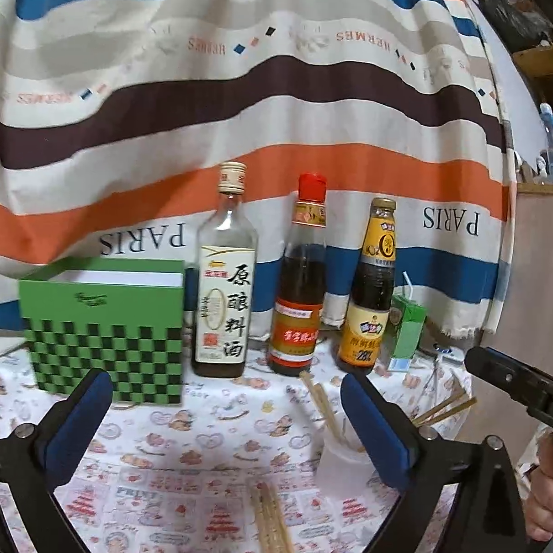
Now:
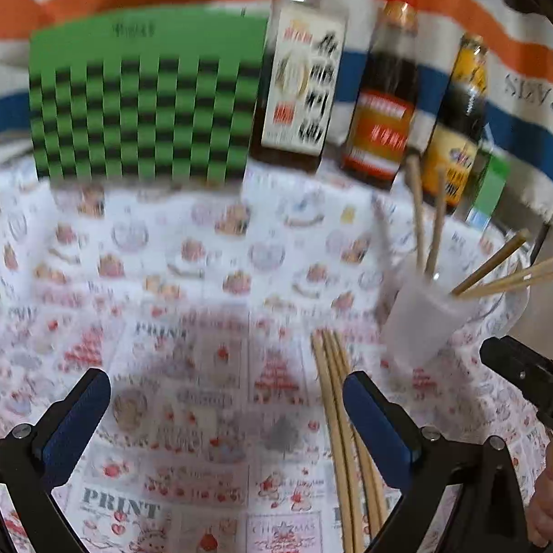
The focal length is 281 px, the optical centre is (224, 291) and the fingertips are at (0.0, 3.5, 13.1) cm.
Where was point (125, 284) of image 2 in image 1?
[108, 458]
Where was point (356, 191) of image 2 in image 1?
[273, 388]
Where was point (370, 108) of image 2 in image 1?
[283, 314]
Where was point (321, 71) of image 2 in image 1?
[237, 299]
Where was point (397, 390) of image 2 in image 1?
[326, 521]
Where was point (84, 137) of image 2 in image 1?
[68, 370]
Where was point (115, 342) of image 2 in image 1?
[103, 499]
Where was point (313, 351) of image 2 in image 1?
[252, 501]
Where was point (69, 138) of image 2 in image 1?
[57, 368]
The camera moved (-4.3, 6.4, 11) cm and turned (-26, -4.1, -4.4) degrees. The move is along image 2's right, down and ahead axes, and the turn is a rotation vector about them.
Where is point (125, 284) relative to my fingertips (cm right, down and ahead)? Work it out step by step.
In image 1: (108, 458)
Lens distortion: too large to triangulate
Depth: about 28.7 cm
Right of the camera: about -10.5 cm
Down from the camera: about -0.7 cm
From the fingertips = (right, down, depth) - fingertips = (-10.5, -0.7, 28.7) - (0.0, 3.5, 13.1) = (-10.5, -4.2, 15.6) cm
Would the fingertips close on that exact spot? no
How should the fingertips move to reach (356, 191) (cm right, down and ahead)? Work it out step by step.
In image 1: (273, 388)
Lens distortion: too large to triangulate
Depth: about 22.9 cm
Right of the camera: about 12.3 cm
Down from the camera: about -9.2 cm
From the fingertips = (right, down, depth) - fingertips = (12.3, -9.2, 22.9) - (0.0, 3.5, 13.1) = (12.3, -12.7, 9.8) cm
Would the fingertips close on that exact spot? no
